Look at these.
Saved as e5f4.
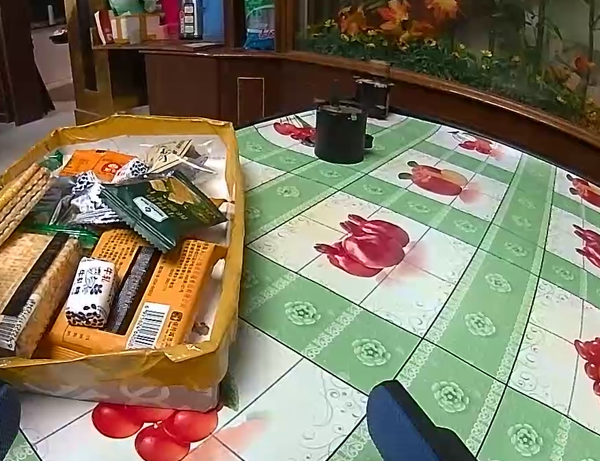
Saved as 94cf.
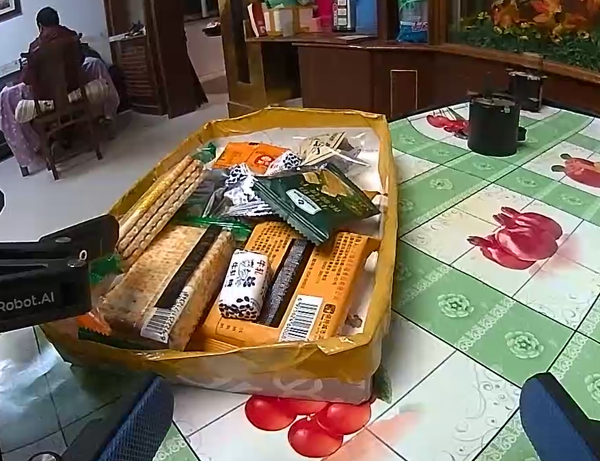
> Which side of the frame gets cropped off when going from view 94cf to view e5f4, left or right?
left
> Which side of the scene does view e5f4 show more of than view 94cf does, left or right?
right
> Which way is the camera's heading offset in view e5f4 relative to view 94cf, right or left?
right
